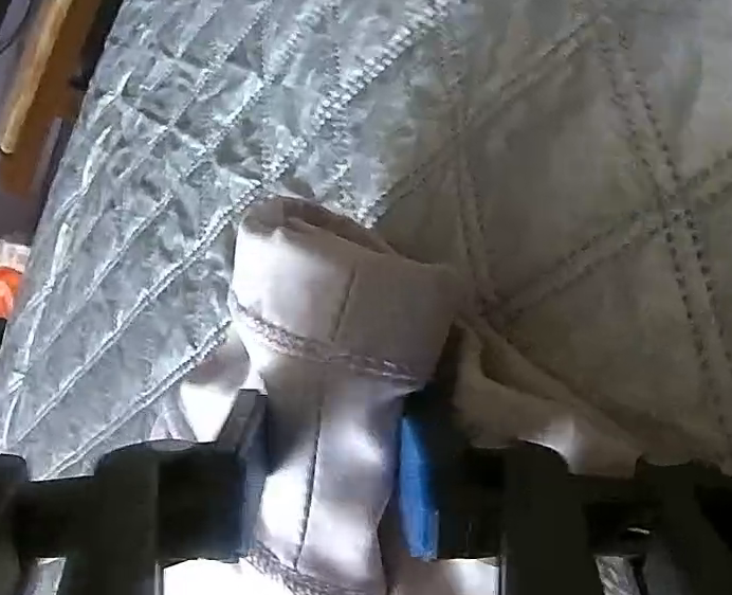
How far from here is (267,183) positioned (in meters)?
0.278

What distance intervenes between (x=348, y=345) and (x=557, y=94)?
0.080 metres

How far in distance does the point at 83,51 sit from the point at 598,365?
101.0cm

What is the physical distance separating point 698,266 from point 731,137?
0.024 metres

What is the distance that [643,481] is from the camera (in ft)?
0.290

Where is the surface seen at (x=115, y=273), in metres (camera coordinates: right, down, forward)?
(-0.132, -0.012, 0.402)

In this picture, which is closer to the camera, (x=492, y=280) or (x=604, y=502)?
(x=604, y=502)

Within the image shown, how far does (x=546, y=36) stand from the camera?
0.578ft

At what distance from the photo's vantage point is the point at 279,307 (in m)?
0.136

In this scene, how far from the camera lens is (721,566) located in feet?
0.220

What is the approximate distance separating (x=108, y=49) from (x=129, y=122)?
149mm

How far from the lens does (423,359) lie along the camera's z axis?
13.4cm

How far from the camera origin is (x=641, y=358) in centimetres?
13.7

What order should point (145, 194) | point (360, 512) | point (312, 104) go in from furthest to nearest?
point (145, 194) → point (312, 104) → point (360, 512)

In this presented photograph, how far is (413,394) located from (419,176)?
3.33 inches

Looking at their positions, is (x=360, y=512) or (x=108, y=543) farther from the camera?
(x=360, y=512)

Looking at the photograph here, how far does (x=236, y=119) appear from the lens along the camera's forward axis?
1.071 ft

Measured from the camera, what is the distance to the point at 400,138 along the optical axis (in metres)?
0.217

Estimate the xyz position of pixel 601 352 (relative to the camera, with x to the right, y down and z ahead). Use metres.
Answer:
(0.045, 0.011, 0.145)

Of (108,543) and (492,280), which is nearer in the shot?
(108,543)

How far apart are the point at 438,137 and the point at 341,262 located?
0.270 feet

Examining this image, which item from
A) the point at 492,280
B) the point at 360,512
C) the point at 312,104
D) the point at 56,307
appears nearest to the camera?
the point at 360,512

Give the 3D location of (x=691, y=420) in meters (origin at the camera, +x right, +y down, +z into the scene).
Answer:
(0.055, 0.022, 0.126)
